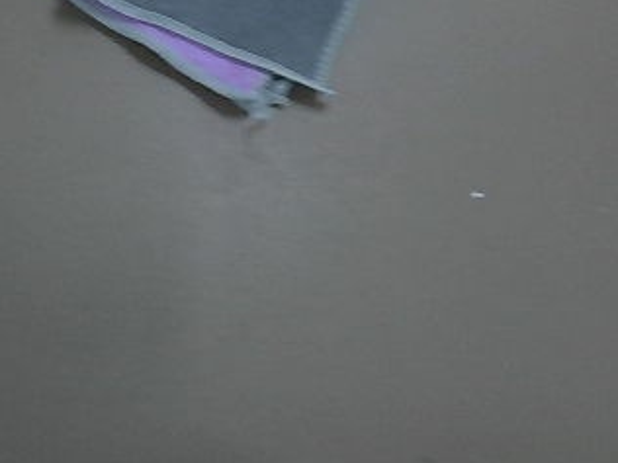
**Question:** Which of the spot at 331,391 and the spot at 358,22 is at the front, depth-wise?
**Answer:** the spot at 331,391

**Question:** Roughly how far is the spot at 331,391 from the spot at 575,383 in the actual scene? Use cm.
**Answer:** It comes to 10.8 cm.

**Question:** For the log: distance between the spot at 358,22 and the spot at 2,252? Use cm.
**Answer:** 20.3 cm

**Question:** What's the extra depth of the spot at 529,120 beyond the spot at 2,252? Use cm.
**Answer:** It's 8.5 cm farther away.

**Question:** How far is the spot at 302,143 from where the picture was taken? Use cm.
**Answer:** It's roughly 41.2 cm from the lens.

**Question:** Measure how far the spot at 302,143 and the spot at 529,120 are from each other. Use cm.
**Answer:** It's about 11.4 cm.

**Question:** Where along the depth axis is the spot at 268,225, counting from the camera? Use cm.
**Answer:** 39.4 cm, roughly.

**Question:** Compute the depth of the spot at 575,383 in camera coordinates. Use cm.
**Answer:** That's 40.3 cm.

